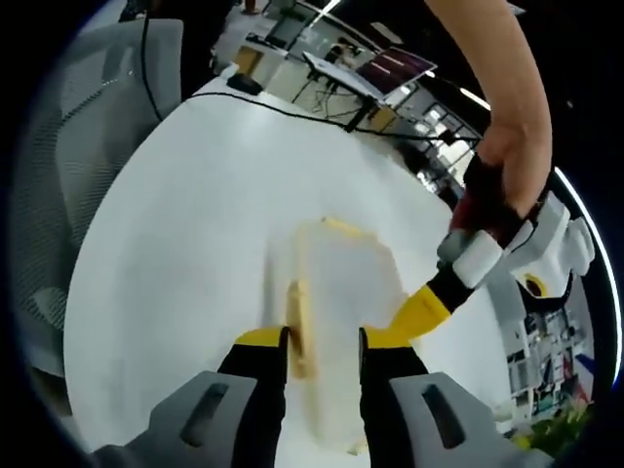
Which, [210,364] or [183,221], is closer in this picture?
[210,364]

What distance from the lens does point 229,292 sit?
163mm

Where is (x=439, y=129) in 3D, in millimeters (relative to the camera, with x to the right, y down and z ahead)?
(3160, -2887, 4293)

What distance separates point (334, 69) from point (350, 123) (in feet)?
0.901

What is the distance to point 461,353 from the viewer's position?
1.025ft

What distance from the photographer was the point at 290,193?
0.915 feet

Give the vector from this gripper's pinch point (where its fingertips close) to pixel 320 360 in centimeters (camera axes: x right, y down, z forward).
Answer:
(-1.2, 6.0, 4.3)

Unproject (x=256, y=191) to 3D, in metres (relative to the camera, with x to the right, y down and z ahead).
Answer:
(-0.079, -0.057, 0.245)

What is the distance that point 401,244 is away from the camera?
14.99 inches

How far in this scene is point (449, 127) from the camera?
431.2 cm

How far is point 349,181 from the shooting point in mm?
399

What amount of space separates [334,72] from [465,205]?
623 millimetres

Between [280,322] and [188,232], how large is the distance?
0.121m

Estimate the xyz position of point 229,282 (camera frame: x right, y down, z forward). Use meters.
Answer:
(-0.081, 0.040, 0.168)

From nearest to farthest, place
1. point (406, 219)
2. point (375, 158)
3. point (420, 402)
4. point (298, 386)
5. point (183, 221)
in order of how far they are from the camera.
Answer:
point (420, 402) → point (298, 386) → point (183, 221) → point (406, 219) → point (375, 158)

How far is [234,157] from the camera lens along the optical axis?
0.839ft

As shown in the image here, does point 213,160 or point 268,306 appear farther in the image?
point 213,160

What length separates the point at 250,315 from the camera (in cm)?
16.2

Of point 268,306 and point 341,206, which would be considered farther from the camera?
point 341,206

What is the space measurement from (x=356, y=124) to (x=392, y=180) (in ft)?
1.306

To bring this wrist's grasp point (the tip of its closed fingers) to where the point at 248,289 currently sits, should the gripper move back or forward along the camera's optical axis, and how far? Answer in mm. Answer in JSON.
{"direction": "forward", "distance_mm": 47}

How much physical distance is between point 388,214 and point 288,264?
0.284 m

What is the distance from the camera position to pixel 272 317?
0.173 m

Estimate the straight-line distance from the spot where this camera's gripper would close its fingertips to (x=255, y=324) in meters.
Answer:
0.077

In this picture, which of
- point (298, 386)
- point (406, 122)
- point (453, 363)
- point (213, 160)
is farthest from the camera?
point (406, 122)

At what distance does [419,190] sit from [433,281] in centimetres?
71.9

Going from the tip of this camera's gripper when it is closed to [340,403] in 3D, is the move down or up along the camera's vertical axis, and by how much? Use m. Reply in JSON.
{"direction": "down", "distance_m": 0.106}
